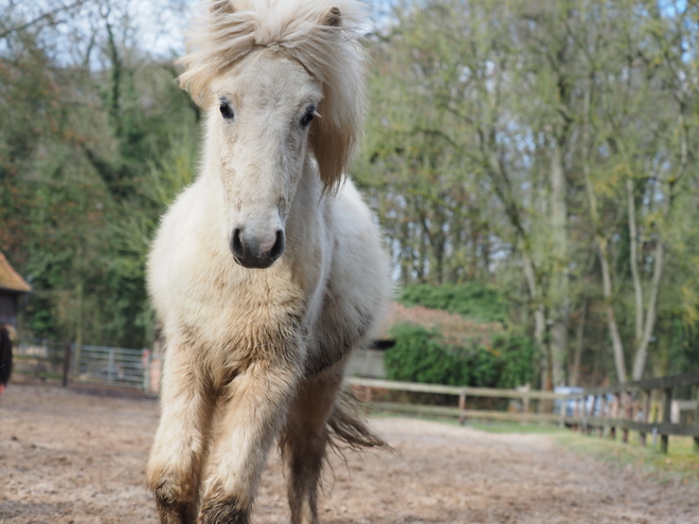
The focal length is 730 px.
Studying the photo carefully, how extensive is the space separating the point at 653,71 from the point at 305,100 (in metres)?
18.3

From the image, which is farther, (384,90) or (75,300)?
(75,300)

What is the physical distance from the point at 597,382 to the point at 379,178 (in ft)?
65.2

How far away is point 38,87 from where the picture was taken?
16.3 metres

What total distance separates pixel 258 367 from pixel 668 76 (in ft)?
57.1

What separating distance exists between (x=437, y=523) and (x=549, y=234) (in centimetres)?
1667

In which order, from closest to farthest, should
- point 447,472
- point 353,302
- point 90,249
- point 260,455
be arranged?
point 260,455
point 353,302
point 447,472
point 90,249

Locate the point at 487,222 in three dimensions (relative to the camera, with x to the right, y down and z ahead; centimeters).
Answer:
(390, -110, 2064)

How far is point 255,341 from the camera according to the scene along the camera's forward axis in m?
3.30

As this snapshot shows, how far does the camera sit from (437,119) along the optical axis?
21516mm

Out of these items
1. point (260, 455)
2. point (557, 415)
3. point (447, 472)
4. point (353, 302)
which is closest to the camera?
point (260, 455)

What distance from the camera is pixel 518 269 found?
2678 centimetres

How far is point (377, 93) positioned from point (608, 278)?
8.77 meters

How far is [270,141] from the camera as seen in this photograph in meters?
3.04

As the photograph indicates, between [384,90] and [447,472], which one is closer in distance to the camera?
[447,472]

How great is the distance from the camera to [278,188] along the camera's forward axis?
2980 millimetres

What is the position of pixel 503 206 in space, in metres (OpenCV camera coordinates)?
(4.60, -1.64, 21.86)

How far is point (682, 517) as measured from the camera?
6.16 m

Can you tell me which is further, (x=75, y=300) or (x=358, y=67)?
(x=75, y=300)

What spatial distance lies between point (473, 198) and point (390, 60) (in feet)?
22.4

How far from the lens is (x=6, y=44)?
16000 mm

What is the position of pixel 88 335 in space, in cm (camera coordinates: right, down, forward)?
(-1123, 314, 3152)

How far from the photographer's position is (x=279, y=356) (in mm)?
3330
